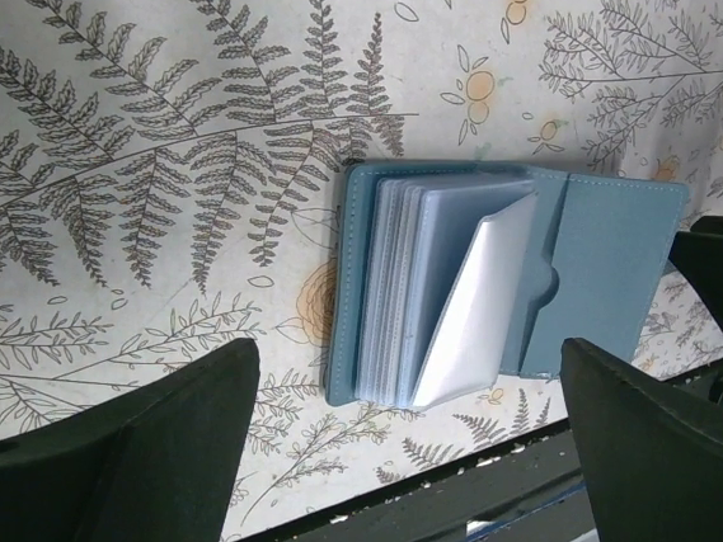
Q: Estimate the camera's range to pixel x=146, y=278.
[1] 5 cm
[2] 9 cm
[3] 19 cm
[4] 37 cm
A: [3]
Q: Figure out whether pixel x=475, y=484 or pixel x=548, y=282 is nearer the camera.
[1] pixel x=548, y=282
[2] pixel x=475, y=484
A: [1]
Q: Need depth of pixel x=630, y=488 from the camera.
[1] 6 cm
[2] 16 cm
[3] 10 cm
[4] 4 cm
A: [3]
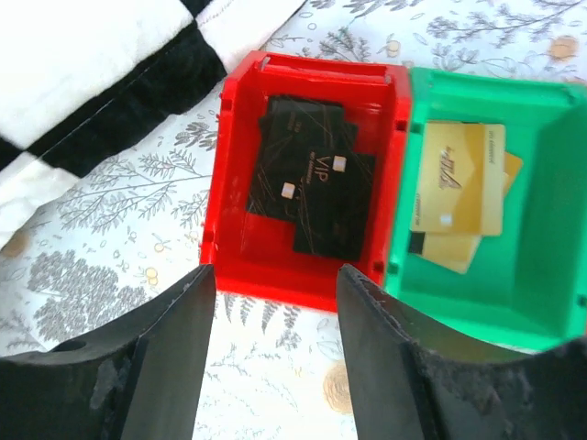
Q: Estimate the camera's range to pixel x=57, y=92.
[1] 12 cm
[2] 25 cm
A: [2]
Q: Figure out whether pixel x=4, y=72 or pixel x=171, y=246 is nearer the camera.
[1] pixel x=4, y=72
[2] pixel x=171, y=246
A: [1]
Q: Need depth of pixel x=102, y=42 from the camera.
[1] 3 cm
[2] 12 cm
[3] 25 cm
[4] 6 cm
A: [3]
